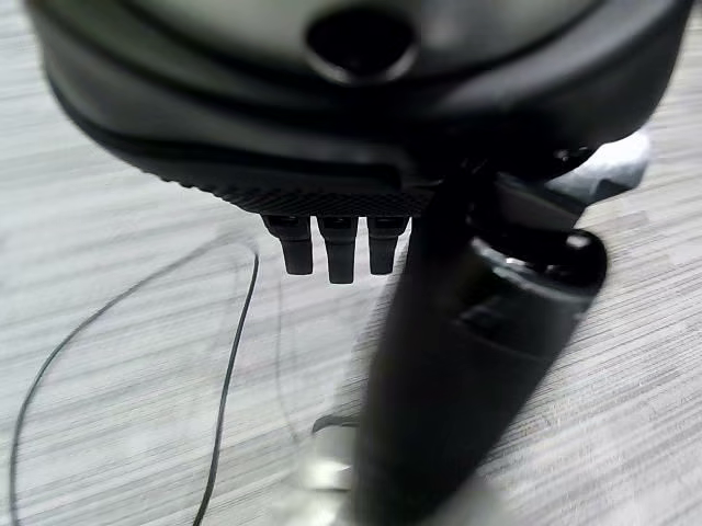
### Give the depth of the surface at (158, 213) relative to the camera. Report lengths in centimeters. Round it.
62 cm.

### Give the depth of the surface at (472, 333) relative to the camera. Report lengths in centimeters. Round it.
5 cm.

### Give the depth of the surface at (226, 403) relative to the camera. Report lengths in centimeters. Round it.
54 cm.

### Give the depth of the surface at (283, 399) relative to the camera. Report lengths in centimeters. Round it.
55 cm.

### Give the depth of the surface at (92, 416) relative to the camera. Report lengths in centimeters. Round it.
51 cm.

### Give the depth of the surface at (70, 285) relative to the camera. Report lengths in centimeters. Round it.
56 cm.

### What's the camera depth reading for the surface at (630, 237) (centimeters)? Round it.
75 cm.

